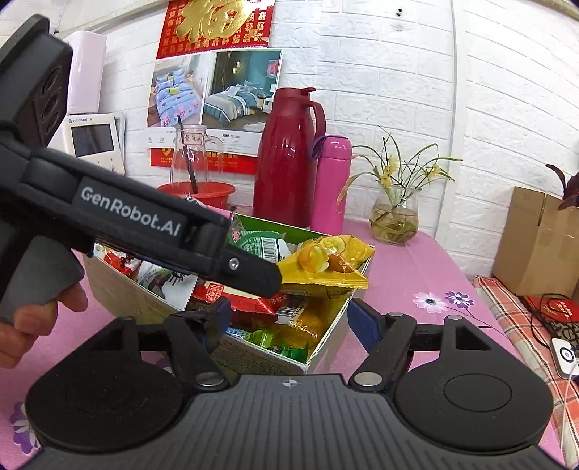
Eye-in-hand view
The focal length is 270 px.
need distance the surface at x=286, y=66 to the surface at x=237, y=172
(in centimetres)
About 30 centimetres.

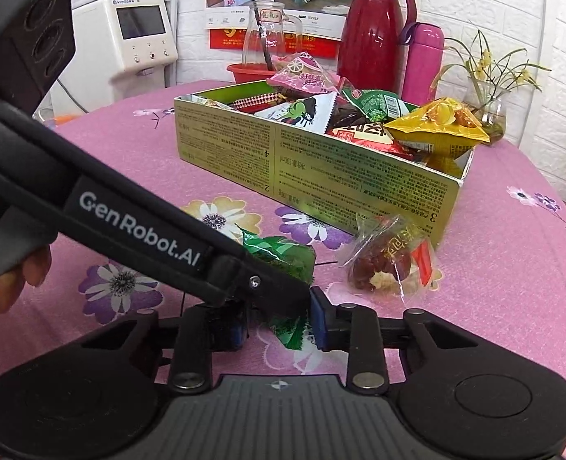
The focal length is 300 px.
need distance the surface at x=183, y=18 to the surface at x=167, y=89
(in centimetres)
About 26 centimetres.

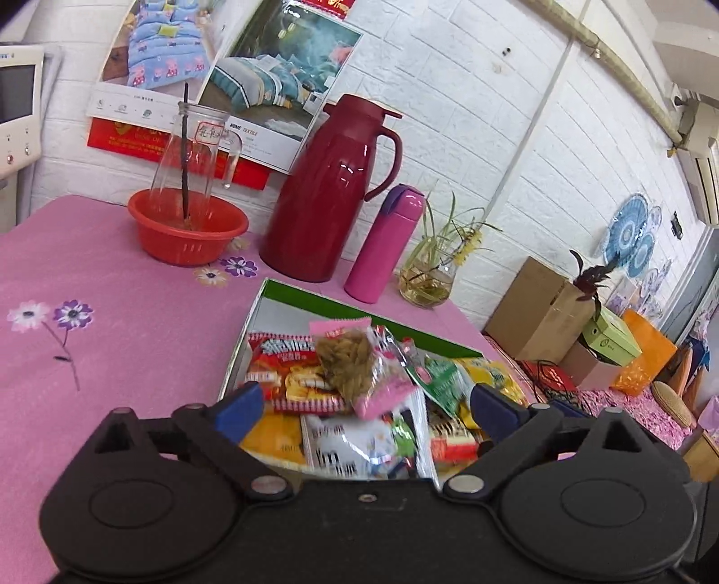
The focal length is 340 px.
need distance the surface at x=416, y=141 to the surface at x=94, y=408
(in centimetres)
About 63 centimetres.

